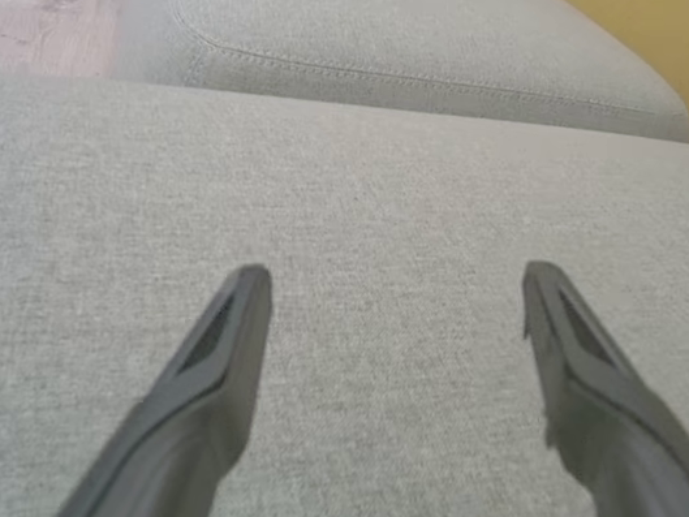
depth to pixel column 369, row 392 (inches) = 6.7
pixel column 55, row 95 depth from viewpoint (inches) = 11.0
nearer to lens (pixel column 206, row 103 / pixel column 146, row 306) = pixel column 146, row 306
pixel column 102, row 115 depth value (inches) = 10.7
pixel column 369, row 392 to pixel column 384, row 360 straight line (inches) = 0.5
